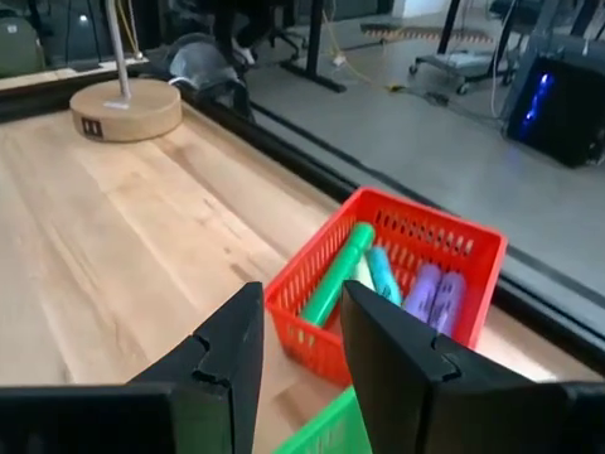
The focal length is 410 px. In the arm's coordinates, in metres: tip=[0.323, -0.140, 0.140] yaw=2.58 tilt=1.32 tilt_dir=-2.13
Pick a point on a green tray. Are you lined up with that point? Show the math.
Green tray: pixel (333, 433)
Where the gripper would land if it went straight down: below the image
Error right in the image: about 0.018 m
Error up in the image: about 0.020 m
Image right, in the arm's axes = (cos(yaw), sin(yaw)) = (cos(2.58), sin(2.58)) = (-0.846, 0.533)
Image up, in the arm's axes = (-sin(yaw), cos(yaw)) = (-0.533, -0.846)
Move = error right * image right + error up * image up = 0.018 * (-0.846, 0.533) + 0.020 * (-0.533, -0.846) = (-0.026, -0.007) m
New position = tip + move = (0.323, -0.140) + (-0.026, -0.007) = (0.297, -0.147) m
Length of the move = sqrt((-0.026)^2 + (-0.007)^2) = 0.027 m
Lined up (within 0.02 m)? 0.027 >= 0.02, so no
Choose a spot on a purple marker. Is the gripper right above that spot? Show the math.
Purple marker: pixel (417, 303)
Where the gripper would land if it went straight down: below the image
Error right in the image: about 0.083 m
Error up in the image: about 0.108 m
Image right, in the arm's axes = (cos(yaw), sin(yaw)) = (cos(2.58), sin(2.58)) = (-0.846, 0.533)
Image up, in the arm's axes = (-sin(yaw), cos(yaw)) = (-0.533, -0.846)
Move = error right * image right + error up * image up = 0.083 * (-0.846, 0.533) + 0.108 * (-0.533, -0.846) = (-0.128, -0.047) m
New position = tip + move = (0.323, -0.140) + (-0.128, -0.047) = (0.195, -0.187) m
Length of the move = sqrt((-0.128)^2 + (-0.047)^2) = 0.136 m
Lined up (within 0.02 m)? 0.136 >= 0.02, so no
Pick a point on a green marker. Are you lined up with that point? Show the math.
Green marker: pixel (319, 307)
Where the gripper would land if it went straight down: below the image
Error right in the image: about 0.022 m
Error up in the image: about 0.113 m
Image right, in the arm's axes = (cos(yaw), sin(yaw)) = (cos(2.58), sin(2.58)) = (-0.846, 0.533)
Image up, in the arm's axes = (-sin(yaw), cos(yaw)) = (-0.533, -0.846)
Move = error right * image right + error up * image up = 0.022 * (-0.846, 0.533) + 0.113 * (-0.533, -0.846) = (-0.079, -0.084) m
New position = tip + move = (0.323, -0.140) + (-0.079, -0.084) = (0.244, -0.224) m
Length of the move = sqrt((-0.079)^2 + (-0.084)^2) = 0.115 m
Lined up (within 0.02 m)? 0.115 >= 0.02, so no
